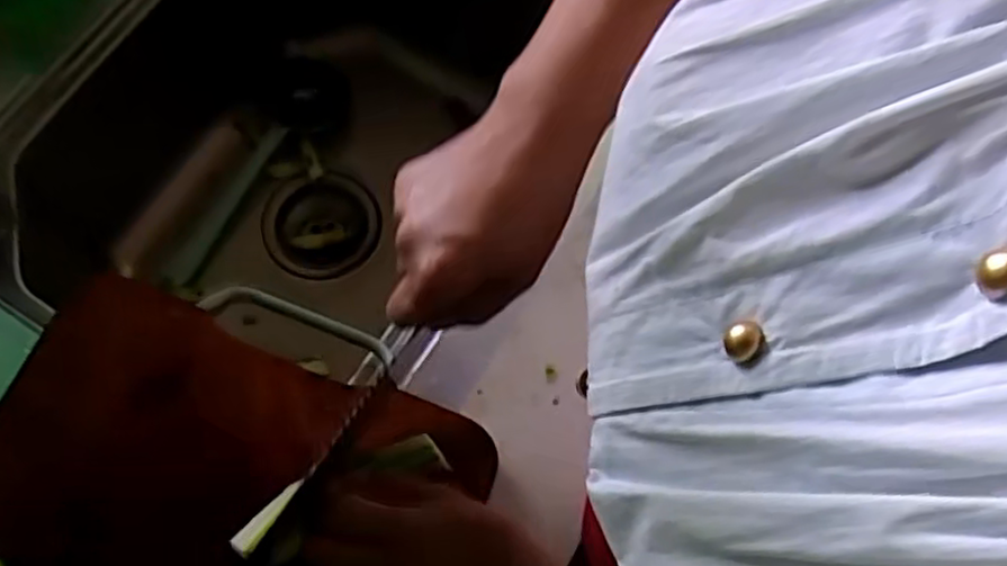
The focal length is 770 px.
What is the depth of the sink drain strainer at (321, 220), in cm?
73.3
